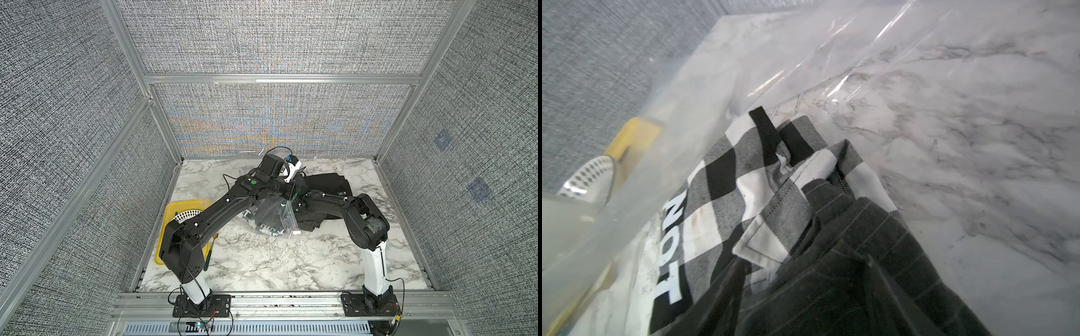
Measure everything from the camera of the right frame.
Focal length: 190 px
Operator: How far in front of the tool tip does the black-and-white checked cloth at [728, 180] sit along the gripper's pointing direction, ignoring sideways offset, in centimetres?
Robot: The black-and-white checked cloth at [728, 180] is 8.5 centimetres ahead.
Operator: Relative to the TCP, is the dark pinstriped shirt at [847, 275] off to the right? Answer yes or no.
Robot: Yes.
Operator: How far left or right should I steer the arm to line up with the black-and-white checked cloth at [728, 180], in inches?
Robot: Estimate: 2.8 inches left.
